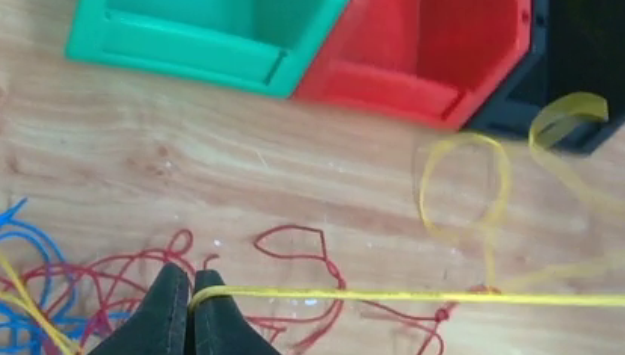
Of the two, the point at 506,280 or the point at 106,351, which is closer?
the point at 106,351

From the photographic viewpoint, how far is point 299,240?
39.1 cm

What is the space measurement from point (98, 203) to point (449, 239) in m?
0.244

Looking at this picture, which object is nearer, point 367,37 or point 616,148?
point 367,37

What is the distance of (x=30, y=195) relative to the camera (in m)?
0.302

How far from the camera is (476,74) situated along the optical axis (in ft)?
1.318

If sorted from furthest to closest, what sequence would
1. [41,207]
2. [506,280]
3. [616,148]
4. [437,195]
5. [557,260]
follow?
[616,148], [557,260], [506,280], [437,195], [41,207]

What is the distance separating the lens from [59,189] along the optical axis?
1.018 feet

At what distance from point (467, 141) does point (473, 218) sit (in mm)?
53

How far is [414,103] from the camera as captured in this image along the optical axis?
398mm

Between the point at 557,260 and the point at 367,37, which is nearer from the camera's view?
the point at 367,37

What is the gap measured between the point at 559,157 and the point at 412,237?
157 millimetres

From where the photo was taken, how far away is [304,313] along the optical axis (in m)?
0.389

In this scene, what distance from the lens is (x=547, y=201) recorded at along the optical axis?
51.9 centimetres

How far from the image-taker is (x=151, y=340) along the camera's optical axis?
3.68 inches

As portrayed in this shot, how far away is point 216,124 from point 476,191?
203 millimetres

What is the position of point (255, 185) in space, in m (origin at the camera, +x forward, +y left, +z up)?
(0.376, 0.034, -0.004)

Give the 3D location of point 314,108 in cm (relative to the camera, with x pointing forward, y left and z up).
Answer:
(40.3, 0.1, 4.2)

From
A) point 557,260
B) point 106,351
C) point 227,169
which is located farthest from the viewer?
point 557,260

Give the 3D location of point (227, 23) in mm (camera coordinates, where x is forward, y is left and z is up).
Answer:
(369, 49, 87)

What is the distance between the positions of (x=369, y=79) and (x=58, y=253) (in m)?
0.191

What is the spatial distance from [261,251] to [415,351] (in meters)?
0.134

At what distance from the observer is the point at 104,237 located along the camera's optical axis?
0.322 meters
